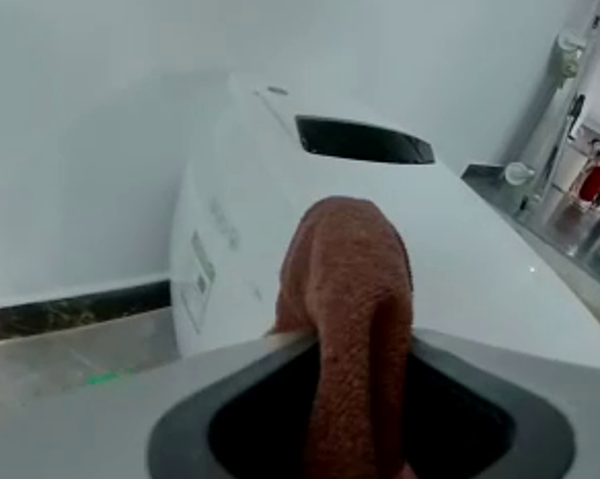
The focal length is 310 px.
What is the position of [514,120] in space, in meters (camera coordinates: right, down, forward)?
(1.175, -0.634, 1.363)

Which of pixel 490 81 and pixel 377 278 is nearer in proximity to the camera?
pixel 377 278

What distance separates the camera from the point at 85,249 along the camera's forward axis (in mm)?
467

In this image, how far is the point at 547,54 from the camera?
1109 millimetres

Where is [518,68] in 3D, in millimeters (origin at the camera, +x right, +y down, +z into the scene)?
(938, -724, 1000)

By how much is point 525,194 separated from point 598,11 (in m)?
1.695

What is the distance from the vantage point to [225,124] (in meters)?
0.287

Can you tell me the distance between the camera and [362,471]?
0.091m

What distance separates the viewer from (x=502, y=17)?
682 millimetres

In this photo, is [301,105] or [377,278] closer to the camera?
[377,278]

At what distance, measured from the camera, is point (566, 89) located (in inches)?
58.88

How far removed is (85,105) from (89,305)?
374 mm

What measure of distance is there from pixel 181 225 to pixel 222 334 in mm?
151

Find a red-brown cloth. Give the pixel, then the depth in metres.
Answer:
(348, 278), 0.103 metres

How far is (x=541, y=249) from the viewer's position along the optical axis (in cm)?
110.0

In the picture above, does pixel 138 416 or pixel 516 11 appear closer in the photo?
pixel 138 416

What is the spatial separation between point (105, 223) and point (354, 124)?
0.401 meters

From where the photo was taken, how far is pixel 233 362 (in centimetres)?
9.1
